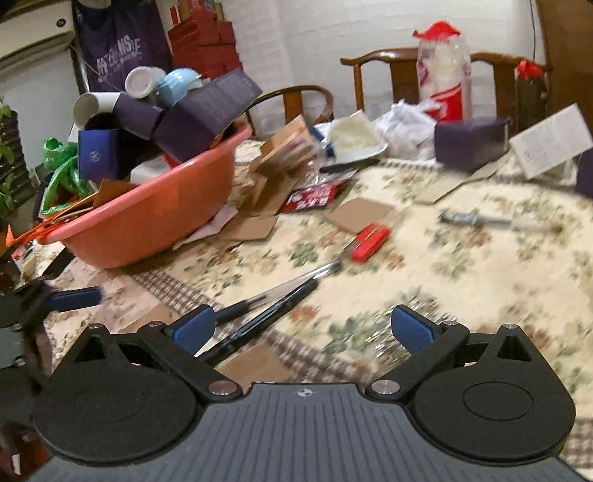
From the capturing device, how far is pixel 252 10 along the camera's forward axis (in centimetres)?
127.1

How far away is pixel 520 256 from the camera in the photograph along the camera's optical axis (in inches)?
7.40

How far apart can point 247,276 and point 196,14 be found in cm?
168.7

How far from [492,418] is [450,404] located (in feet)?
0.036

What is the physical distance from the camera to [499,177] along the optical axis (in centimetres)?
31.1

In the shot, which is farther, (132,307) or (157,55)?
(157,55)

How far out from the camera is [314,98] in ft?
4.682

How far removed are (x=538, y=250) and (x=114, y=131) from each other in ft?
1.425

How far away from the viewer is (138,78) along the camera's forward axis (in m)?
0.211

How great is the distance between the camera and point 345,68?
50.40 inches

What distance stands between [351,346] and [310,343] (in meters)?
0.028

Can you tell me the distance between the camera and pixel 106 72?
1210 mm

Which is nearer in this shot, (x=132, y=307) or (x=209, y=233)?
(x=132, y=307)

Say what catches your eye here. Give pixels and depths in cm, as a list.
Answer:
- tabletop (463,267): 19.8 cm

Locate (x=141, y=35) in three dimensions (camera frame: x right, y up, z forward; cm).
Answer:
(-115.2, 142.2, 128.2)

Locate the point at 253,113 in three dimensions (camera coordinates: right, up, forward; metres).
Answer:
(-0.331, 0.789, 1.601)

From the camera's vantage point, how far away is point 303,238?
0.918ft

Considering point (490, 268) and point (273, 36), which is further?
point (273, 36)
